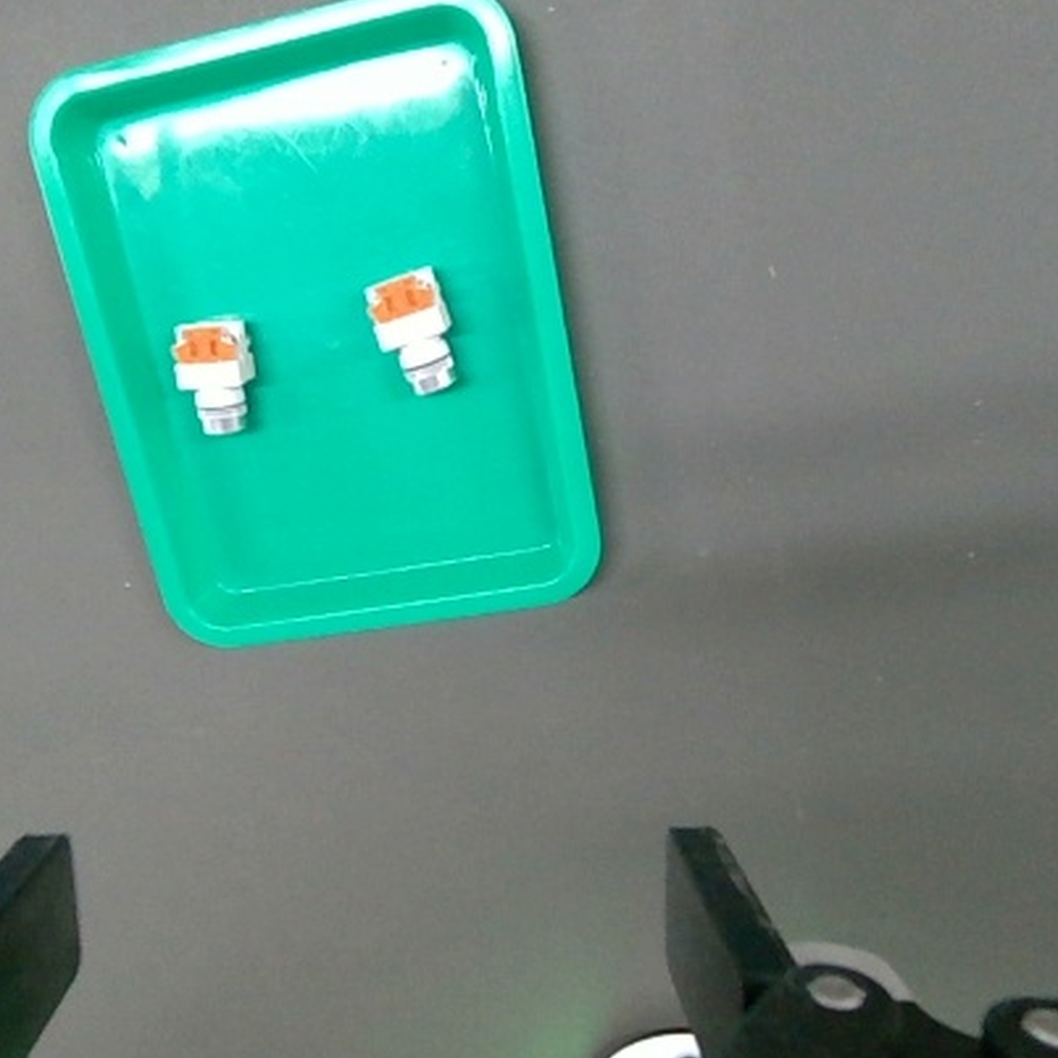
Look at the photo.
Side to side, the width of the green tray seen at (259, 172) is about 263mm.
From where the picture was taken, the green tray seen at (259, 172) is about 557mm away.
